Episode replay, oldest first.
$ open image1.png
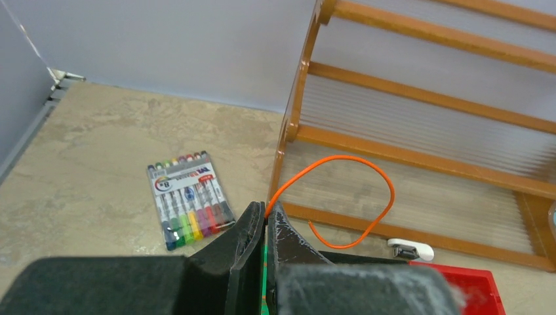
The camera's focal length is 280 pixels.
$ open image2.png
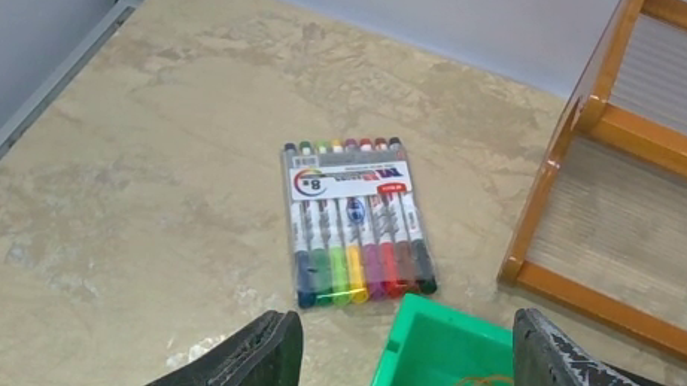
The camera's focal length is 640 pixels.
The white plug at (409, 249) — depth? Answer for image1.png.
17 inches

